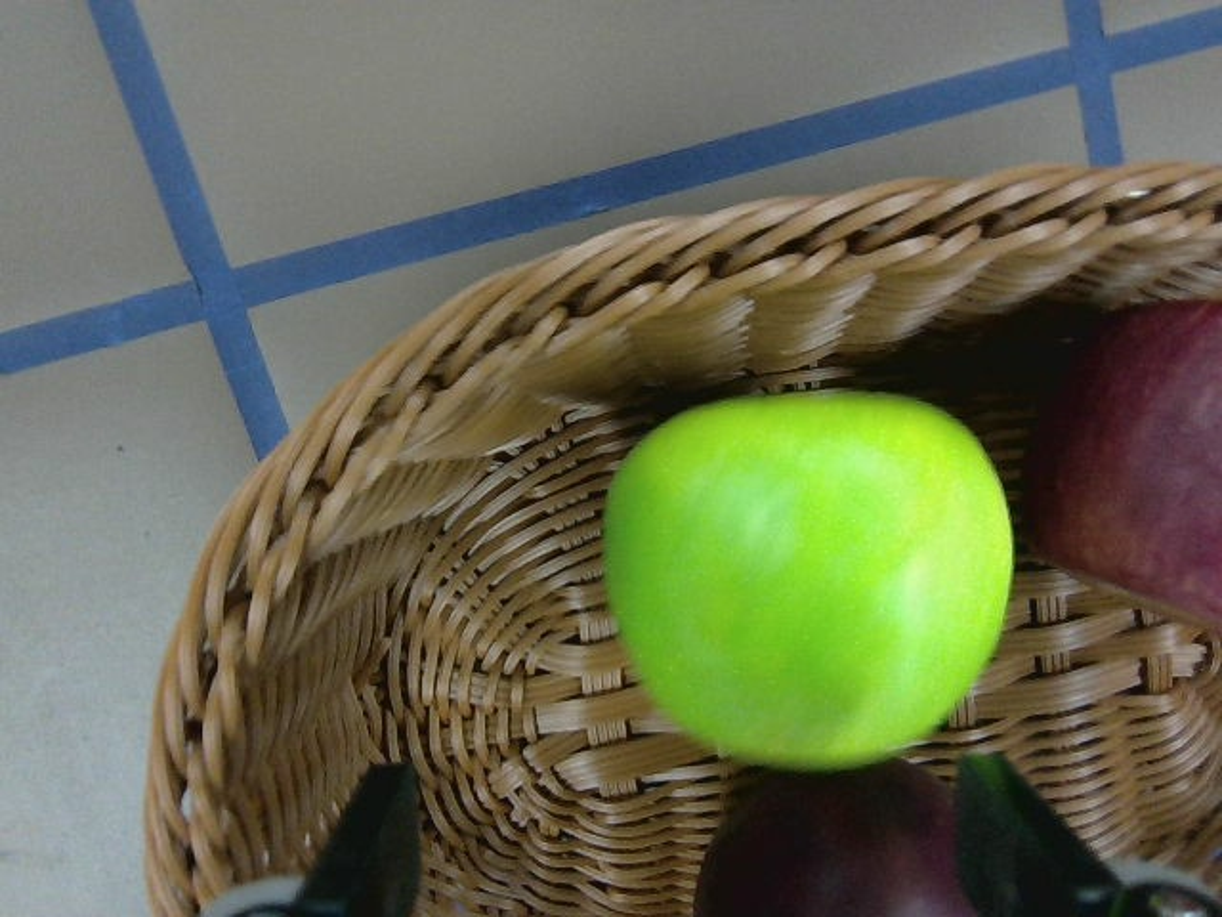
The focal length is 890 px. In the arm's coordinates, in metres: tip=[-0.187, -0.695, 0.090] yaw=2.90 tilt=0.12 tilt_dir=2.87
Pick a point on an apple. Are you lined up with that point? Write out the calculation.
Apple: at (808, 553)
Going straight down, the gripper lands at: (649, 703)
Gap right in the picture ≈ 0.029 m
Gap up in the picture ≈ 0.037 m
Picture right, in the arm's axes = (cos(yaw), sin(yaw)) = (cos(2.90), sin(2.90)) = (-0.971, 0.239)
Picture up, in the arm's axes = (-sin(yaw), cos(yaw)) = (-0.239, -0.971)
Move = gap right × picture right + gap up × picture up = 0.029 × (-0.971, 0.239) + 0.037 × (-0.239, -0.971) = (-0.037, -0.029) m
Target = tip + move = (-0.187, -0.695) + (-0.037, -0.029) = (-0.224, -0.724) m
Length of the move = √((-0.037)² + (-0.029)²) = 0.047 m
Lined up (within 0.02 m)? 0.047 ≥ 0.02, so no
